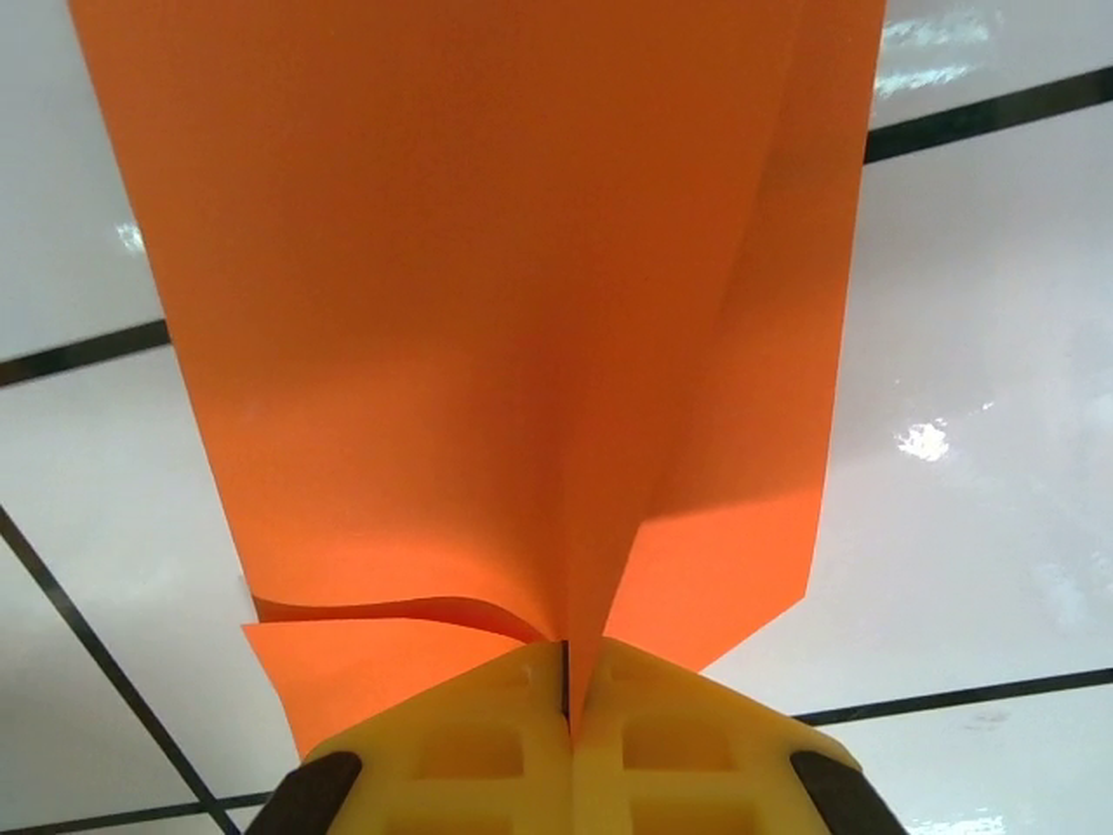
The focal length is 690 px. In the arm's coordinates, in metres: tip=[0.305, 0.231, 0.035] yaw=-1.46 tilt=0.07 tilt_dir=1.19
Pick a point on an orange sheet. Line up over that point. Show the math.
Orange sheet: at (458, 239)
Where the gripper would land: (576, 585)
Error right in the picture: about -0.014 m
Error up in the picture: about 0.055 m
Picture right, in the arm's axes = (cos(yaw), sin(yaw)) = (cos(-1.46), sin(-1.46)) = (0.111, -0.994)
Picture up, in the arm's axes = (-sin(yaw), cos(yaw)) = (0.994, 0.111)
Move = error right * picture right + error up * picture up = -0.014 * (0.111, -0.994) + 0.055 * (0.994, 0.111) = (0.053, 0.020) m
Target = tip + move = (0.305, 0.231) + (0.053, 0.020) = (0.358, 0.251) m
Distance to move = sqrt(0.053^2 + 0.020^2) = 0.057 m
Lined up before moving (within 0.02 m)? 0.057 >= 0.02, so no
